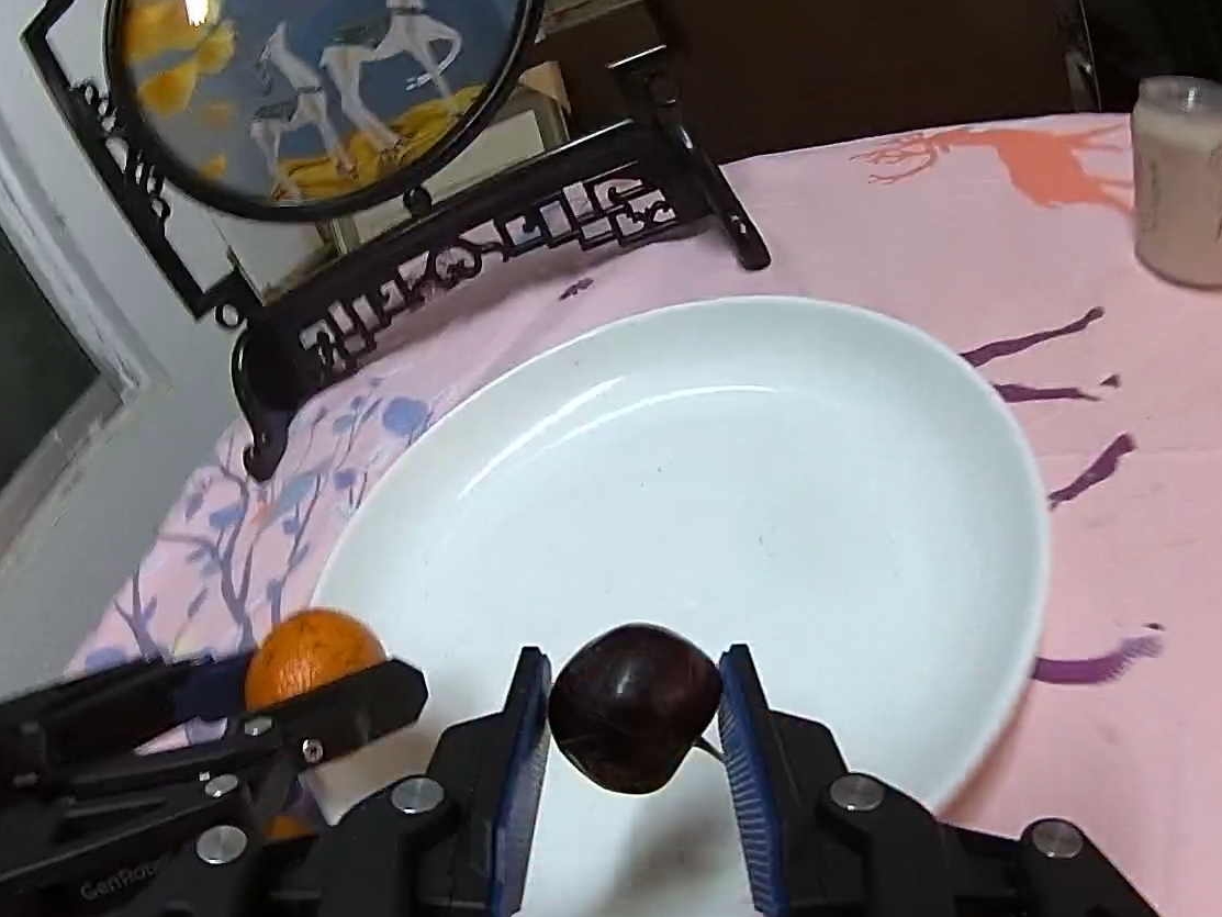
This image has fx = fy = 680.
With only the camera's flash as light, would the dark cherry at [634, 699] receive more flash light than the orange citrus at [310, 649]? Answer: yes
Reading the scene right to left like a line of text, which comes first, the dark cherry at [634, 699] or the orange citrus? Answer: the dark cherry
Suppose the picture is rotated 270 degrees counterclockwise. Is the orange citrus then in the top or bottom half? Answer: top
